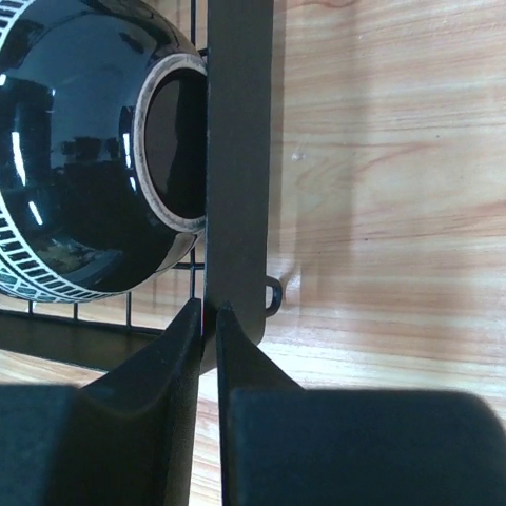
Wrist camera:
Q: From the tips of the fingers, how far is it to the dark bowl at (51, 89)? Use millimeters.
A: Approx. 80mm
